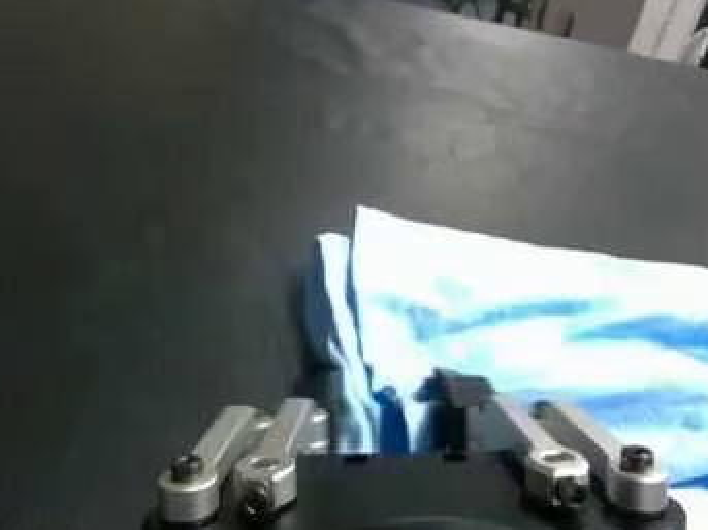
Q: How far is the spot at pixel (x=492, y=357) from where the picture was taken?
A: Roughly 26 centimetres from the viewpoint.
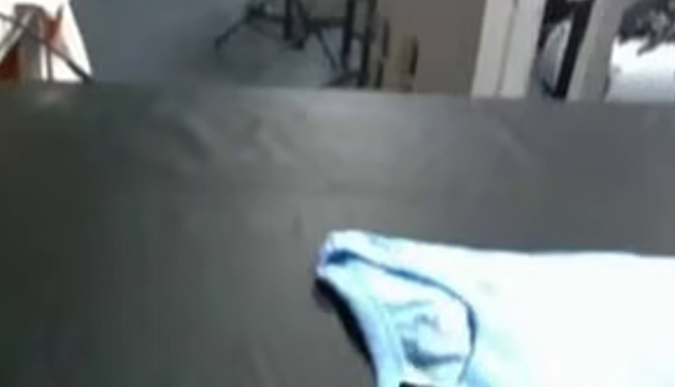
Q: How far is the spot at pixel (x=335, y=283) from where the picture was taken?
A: Roughly 44 centimetres from the viewpoint.
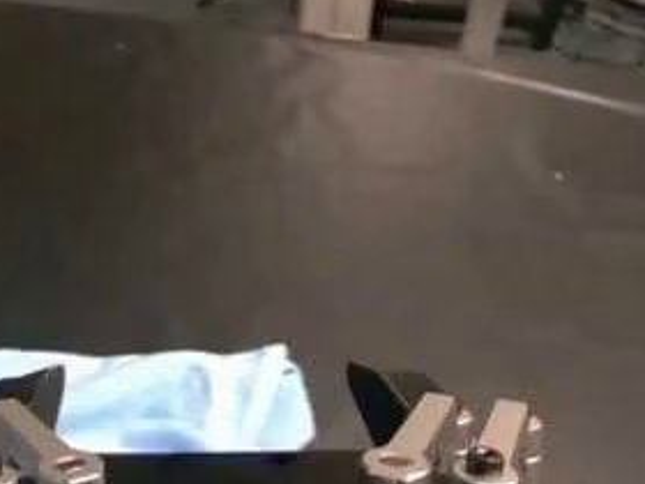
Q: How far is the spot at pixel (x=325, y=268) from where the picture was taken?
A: Roughly 37 centimetres from the viewpoint.
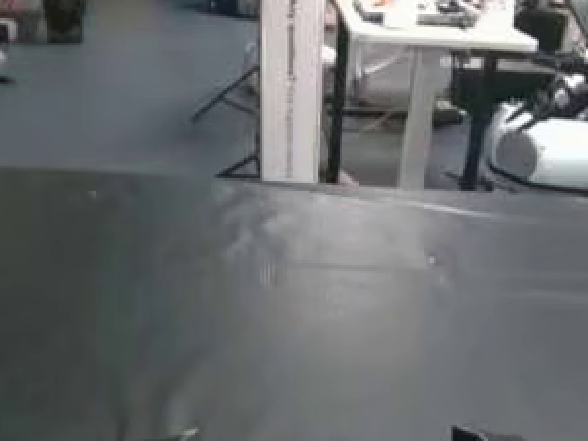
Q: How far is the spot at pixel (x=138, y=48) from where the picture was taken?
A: Roughly 479 centimetres from the viewpoint.
